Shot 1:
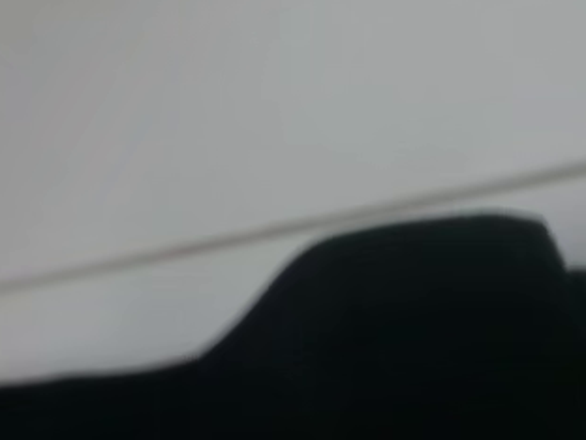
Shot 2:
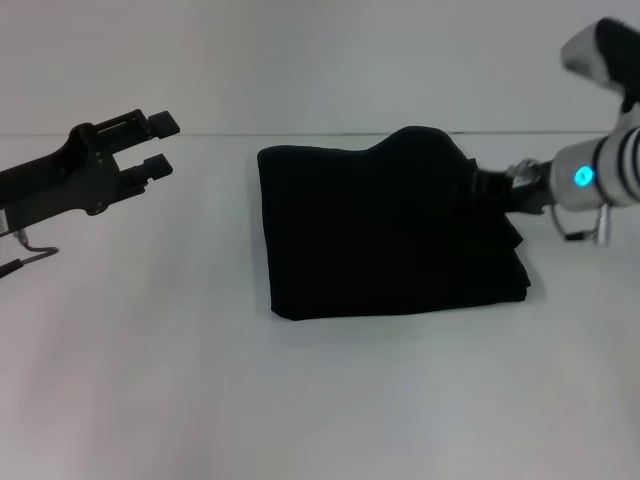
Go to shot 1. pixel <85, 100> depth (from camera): 401 mm
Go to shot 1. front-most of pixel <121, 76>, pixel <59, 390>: pixel <59, 390>
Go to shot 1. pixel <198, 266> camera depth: 331 mm
